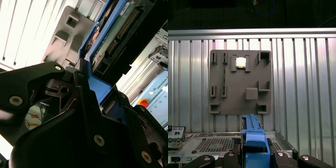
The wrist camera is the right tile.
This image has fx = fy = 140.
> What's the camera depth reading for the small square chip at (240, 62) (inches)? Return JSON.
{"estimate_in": 17.8}
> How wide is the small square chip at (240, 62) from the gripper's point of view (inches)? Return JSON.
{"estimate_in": 1.3}
